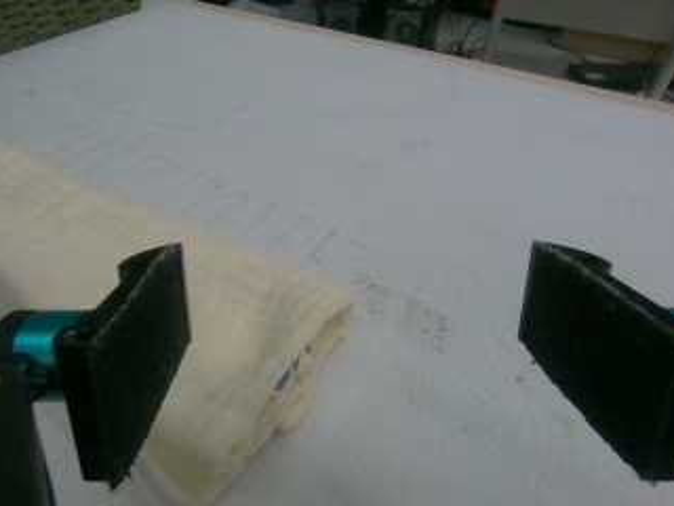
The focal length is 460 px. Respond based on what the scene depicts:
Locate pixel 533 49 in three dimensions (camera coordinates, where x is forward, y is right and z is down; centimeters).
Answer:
(236.4, 98.8, -102.7)

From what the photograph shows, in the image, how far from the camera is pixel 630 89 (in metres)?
1.95

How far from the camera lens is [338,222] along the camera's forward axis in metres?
0.25

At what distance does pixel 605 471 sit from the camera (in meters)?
0.16

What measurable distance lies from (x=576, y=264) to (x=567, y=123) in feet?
0.99

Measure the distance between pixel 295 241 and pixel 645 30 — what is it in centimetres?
185.6

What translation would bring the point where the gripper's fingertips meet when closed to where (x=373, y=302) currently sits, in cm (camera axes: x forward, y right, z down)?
(9.8, 1.5, 1.6)

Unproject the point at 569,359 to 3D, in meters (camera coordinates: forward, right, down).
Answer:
(0.090, 0.044, 0.020)

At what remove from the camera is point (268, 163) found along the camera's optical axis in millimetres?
290

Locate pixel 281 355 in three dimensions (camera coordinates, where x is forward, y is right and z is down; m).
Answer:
(0.160, -0.020, 0.036)

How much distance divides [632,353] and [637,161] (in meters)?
0.29

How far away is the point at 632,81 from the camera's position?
1963mm

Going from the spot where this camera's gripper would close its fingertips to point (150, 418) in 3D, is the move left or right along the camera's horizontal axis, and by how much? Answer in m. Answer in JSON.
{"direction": "left", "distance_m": 0.035}

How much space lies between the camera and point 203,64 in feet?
1.32

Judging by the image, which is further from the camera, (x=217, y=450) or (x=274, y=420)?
(x=274, y=420)

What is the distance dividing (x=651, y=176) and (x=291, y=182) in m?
0.23

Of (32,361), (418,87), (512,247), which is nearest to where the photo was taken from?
(32,361)

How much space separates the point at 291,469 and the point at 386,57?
380 mm

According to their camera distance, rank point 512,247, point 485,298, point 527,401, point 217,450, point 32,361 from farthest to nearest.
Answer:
point 512,247, point 485,298, point 527,401, point 217,450, point 32,361

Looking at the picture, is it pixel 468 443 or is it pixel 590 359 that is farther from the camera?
pixel 468 443

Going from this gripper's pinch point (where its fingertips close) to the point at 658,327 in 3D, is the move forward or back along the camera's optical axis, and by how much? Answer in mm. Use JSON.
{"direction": "back", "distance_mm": 43}

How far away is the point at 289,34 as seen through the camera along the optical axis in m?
0.47

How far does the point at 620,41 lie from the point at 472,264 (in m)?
2.46

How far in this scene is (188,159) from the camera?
0.29 meters

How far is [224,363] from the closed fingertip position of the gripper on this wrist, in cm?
7.6

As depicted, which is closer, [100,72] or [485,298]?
[485,298]

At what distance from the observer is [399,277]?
223 mm
